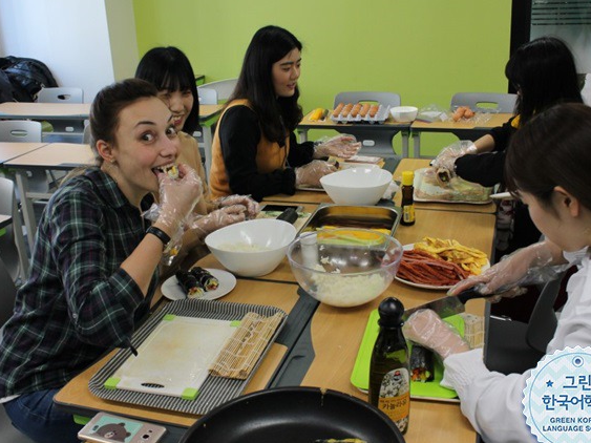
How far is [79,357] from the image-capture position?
5.12 feet

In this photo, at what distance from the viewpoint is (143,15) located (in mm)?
6062

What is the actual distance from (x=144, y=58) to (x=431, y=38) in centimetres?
370

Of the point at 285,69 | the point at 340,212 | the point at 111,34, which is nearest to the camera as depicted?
the point at 340,212

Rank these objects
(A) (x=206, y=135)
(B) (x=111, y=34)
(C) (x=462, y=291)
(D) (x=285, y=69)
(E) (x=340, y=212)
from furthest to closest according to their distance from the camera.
(B) (x=111, y=34)
(A) (x=206, y=135)
(D) (x=285, y=69)
(E) (x=340, y=212)
(C) (x=462, y=291)

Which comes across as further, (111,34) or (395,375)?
(111,34)

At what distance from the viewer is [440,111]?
4.14m

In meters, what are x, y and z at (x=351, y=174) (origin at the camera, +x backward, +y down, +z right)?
(-2.52, -0.20, 0.24)

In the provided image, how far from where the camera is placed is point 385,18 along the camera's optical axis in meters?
5.33

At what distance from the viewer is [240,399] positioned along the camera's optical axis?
996 mm

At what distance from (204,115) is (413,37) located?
209cm

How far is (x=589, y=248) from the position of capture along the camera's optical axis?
1286 mm

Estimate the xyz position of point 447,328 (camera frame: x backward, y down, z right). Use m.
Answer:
(-1.34, 0.24, 0.34)

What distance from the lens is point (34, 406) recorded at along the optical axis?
1480 mm

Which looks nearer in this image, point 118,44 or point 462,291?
point 462,291

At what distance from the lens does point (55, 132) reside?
16.1 feet

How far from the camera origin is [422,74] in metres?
5.39

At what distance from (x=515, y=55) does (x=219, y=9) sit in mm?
4041

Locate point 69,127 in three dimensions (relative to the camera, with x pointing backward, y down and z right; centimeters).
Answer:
(-497, -80, -193)

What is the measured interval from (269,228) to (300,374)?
73 cm

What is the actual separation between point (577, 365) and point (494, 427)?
7.5 inches

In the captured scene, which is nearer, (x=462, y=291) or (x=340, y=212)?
(x=462, y=291)

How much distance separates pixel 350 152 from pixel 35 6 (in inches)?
178
